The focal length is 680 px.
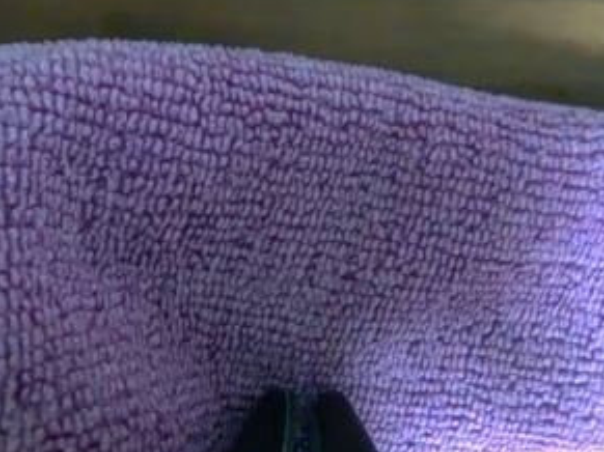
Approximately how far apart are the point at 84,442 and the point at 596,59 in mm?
93

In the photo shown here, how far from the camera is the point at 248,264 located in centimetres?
8.5

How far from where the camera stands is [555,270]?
9.6 centimetres

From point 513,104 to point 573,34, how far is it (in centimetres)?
2.5

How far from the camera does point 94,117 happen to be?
0.07m

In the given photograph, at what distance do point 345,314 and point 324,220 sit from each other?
0.01m

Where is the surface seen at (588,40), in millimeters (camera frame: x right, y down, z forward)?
(45, -29, 105)

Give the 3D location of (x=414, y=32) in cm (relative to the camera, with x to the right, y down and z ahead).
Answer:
(1.6, -2.8, 9.7)

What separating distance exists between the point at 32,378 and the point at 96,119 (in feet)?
0.10

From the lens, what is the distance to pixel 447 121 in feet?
0.28

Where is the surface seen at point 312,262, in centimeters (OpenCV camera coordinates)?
(0.1, 0.5, 8.7)

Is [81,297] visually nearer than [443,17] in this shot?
Yes

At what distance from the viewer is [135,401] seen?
8.3 cm

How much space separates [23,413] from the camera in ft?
0.25

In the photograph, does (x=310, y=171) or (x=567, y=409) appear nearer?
(x=310, y=171)

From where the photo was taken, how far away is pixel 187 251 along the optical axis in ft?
0.27

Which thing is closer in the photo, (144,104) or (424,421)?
(144,104)

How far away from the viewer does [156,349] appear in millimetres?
83

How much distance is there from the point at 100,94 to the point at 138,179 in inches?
0.41

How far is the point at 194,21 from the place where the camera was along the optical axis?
8.8cm

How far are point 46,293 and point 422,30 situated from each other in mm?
62
